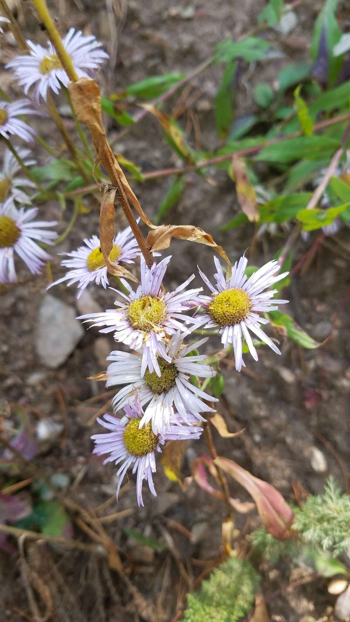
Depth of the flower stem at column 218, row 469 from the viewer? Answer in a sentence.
The flower stem at column 218, row 469 sits 17.9 cm from the camera.

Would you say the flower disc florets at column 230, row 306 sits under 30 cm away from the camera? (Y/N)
Y

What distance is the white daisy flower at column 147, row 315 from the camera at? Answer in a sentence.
The camera's distance to the white daisy flower at column 147, row 315 comes out to 13.1 cm.

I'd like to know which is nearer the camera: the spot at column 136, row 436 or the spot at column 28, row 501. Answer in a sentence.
Of the spot at column 136, row 436 and the spot at column 28, row 501, nearest the camera position is the spot at column 136, row 436.

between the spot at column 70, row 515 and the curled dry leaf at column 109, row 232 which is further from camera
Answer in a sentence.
Of the two, the spot at column 70, row 515 and the curled dry leaf at column 109, row 232, the farther is the spot at column 70, row 515.

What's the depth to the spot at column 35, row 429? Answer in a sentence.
The depth at the spot at column 35, row 429 is 24.8 cm.

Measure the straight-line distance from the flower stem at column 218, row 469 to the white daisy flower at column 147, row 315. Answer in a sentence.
The straight-line distance between the flower stem at column 218, row 469 and the white daisy flower at column 147, row 315 is 8.0 cm.

